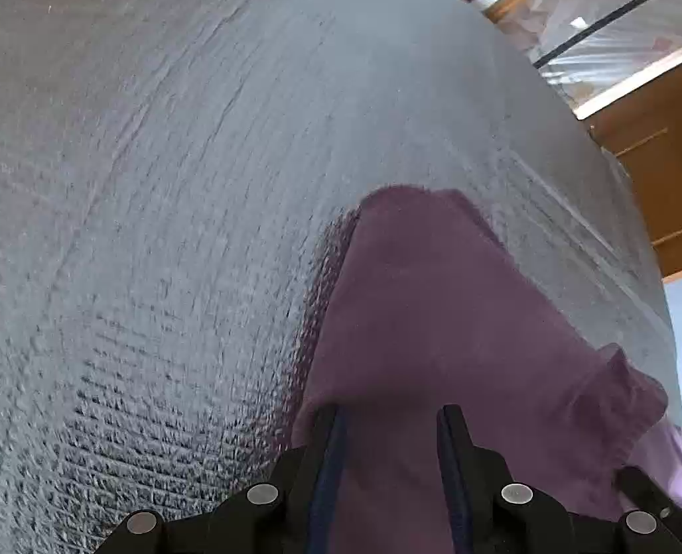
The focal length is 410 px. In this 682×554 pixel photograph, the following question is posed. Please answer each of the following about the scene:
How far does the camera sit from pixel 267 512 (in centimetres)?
6.8

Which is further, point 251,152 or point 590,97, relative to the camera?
point 590,97

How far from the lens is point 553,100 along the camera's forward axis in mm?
500

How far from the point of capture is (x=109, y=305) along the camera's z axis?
0.12 metres

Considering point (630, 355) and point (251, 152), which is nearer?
point (251, 152)

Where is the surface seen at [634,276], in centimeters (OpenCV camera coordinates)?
(37.1, -0.8, 42.5)

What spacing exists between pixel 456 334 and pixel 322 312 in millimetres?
52

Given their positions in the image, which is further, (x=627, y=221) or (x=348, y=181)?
(x=627, y=221)

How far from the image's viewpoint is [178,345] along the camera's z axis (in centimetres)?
12.4

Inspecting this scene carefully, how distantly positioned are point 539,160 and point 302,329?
0.32 metres

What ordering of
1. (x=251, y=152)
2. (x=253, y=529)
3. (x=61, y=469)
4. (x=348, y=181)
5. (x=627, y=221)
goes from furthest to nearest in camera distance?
(x=627, y=221) > (x=348, y=181) > (x=251, y=152) > (x=61, y=469) > (x=253, y=529)

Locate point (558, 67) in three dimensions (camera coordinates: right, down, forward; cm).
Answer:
(96.4, -100.2, 152.5)

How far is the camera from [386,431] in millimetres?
126

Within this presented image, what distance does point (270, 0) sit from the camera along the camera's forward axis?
0.22 meters

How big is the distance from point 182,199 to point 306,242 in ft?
0.17

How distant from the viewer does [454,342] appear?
0.15 metres

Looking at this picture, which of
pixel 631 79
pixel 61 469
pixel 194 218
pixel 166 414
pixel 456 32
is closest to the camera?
pixel 61 469

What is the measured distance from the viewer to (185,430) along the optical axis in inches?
4.49

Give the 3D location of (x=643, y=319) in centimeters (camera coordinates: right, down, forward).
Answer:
(35.7, 4.5, 38.9)

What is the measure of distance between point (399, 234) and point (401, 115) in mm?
111

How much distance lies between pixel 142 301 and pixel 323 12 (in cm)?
23.7

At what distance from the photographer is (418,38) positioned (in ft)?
1.02

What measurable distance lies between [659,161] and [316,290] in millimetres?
1647
